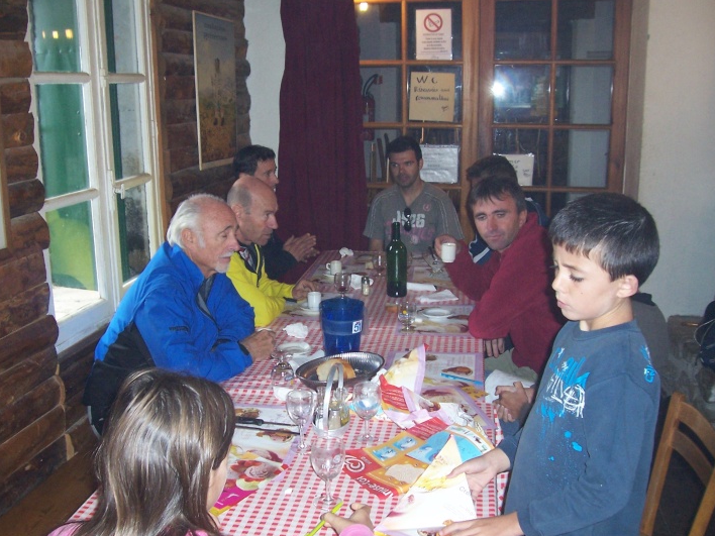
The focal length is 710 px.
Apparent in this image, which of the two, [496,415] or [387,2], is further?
[387,2]

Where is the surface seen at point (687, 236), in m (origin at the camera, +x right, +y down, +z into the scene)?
(2.11, -0.20, 4.56)

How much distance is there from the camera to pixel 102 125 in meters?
3.16

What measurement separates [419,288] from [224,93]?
6.62 ft

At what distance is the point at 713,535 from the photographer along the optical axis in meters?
2.93

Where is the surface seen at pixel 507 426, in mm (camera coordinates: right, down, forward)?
(546, 578, 2586)

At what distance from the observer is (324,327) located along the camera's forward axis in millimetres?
2432

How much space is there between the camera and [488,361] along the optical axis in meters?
3.20

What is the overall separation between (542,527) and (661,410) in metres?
2.86

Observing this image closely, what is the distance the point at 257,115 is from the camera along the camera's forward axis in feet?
17.0

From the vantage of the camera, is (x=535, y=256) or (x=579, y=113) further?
(x=579, y=113)

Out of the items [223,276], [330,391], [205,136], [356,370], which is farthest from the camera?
[205,136]

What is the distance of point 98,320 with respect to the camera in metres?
3.16

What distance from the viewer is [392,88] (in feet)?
16.7

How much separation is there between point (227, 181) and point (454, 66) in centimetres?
174

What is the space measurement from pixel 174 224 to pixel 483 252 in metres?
1.89

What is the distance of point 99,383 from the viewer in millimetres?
2458

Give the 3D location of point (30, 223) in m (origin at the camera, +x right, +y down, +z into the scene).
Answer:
(-1.22, -0.17, 2.64)

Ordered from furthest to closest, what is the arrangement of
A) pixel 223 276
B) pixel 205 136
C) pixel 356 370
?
pixel 205 136 > pixel 223 276 > pixel 356 370

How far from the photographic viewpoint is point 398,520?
151cm

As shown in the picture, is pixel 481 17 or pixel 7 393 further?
pixel 481 17

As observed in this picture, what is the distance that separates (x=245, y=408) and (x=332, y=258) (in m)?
2.06

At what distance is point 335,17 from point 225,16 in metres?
0.74
